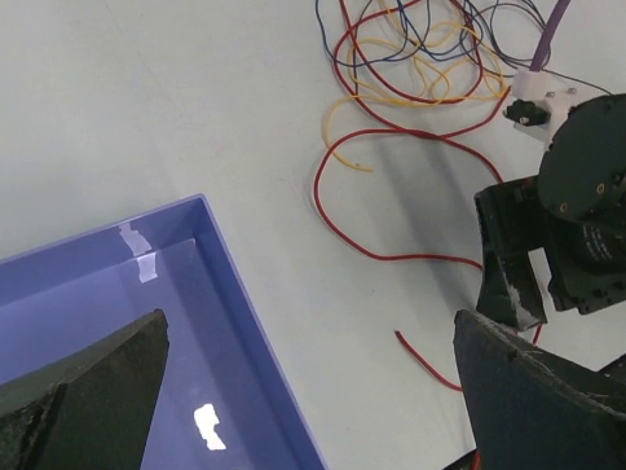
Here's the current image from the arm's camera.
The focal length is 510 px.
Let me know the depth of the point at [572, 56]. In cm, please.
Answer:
Around 56.3cm
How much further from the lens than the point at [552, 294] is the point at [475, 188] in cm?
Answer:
Around 12.8cm
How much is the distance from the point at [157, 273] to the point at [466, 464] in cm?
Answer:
Around 27.0cm
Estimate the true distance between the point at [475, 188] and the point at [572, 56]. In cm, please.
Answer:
Around 23.0cm
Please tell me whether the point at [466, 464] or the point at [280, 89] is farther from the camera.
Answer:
The point at [280, 89]
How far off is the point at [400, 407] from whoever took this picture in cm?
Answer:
Around 37.4cm
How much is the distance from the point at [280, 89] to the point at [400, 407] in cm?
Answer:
Around 27.9cm
